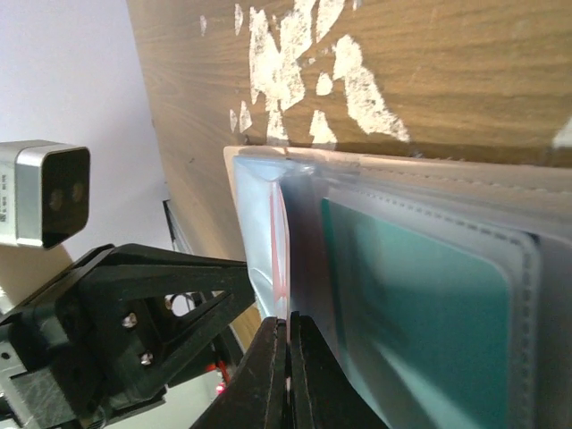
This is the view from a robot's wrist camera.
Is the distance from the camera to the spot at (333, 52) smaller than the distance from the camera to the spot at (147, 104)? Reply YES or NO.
YES
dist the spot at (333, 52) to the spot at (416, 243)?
about 5.0 centimetres
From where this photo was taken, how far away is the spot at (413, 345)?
about 8.1 centimetres
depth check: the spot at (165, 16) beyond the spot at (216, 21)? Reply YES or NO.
YES
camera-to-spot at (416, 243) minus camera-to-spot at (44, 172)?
about -6.6 centimetres
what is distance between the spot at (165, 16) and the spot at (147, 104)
about 30.2 centimetres
